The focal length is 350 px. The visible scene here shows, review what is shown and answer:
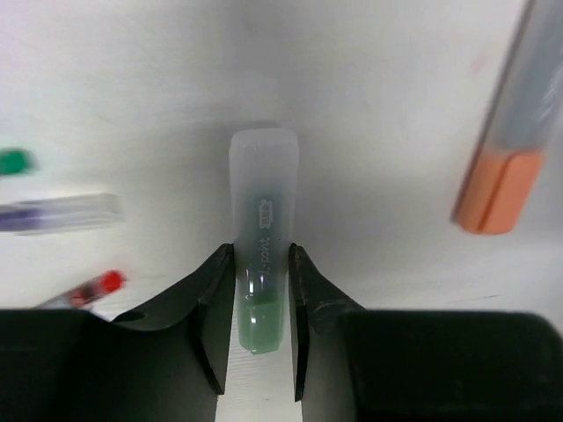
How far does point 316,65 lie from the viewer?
4.70 inches

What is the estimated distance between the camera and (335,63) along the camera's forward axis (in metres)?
0.119

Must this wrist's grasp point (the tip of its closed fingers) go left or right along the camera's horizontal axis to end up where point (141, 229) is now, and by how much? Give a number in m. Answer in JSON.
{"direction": "left", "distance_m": 0.054}

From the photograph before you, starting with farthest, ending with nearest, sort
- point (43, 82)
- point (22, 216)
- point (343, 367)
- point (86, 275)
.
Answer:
point (86, 275) > point (22, 216) > point (43, 82) > point (343, 367)

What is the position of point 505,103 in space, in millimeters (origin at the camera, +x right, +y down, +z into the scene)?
(87, -42, 130)

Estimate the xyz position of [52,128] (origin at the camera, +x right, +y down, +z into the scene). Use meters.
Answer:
(-0.080, -0.031, 0.123)

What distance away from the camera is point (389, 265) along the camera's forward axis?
0.181 meters

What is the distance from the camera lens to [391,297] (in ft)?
0.647

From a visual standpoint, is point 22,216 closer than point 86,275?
Yes

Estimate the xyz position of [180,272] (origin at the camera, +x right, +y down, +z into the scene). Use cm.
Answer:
(-4.6, 2.8, 17.0)

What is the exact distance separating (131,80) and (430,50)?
0.104 meters

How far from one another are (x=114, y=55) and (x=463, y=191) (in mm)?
151

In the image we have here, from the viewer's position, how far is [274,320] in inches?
6.33

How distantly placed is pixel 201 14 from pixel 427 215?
0.420 feet

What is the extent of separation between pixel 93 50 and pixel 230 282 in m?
0.089

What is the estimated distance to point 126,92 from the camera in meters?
0.118

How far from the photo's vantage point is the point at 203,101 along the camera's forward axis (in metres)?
0.123

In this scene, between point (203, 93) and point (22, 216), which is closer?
point (203, 93)

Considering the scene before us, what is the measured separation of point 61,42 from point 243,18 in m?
0.058

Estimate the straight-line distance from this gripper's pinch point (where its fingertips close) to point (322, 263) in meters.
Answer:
0.040

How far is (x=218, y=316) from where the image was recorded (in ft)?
0.325

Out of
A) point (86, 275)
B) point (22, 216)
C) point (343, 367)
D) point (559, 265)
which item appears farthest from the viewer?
point (559, 265)

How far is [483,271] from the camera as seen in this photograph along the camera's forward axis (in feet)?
0.628

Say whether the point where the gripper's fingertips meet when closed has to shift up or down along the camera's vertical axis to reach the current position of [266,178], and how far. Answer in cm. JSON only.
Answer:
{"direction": "up", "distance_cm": 3.1}

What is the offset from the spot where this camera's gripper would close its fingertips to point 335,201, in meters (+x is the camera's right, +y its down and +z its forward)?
(0.032, -0.022, 0.004)

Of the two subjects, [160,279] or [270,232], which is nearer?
[270,232]

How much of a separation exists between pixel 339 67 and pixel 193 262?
10.8 cm
